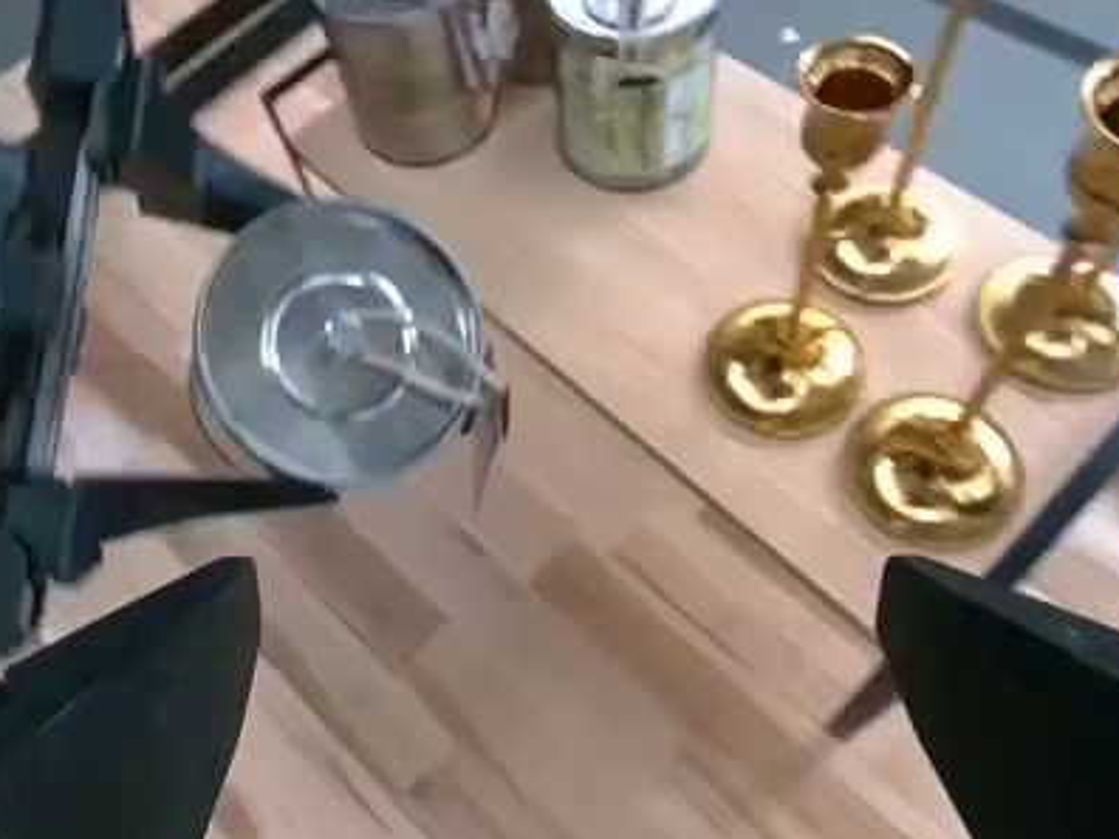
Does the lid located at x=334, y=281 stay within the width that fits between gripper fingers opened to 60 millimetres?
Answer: no
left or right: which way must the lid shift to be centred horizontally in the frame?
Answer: right
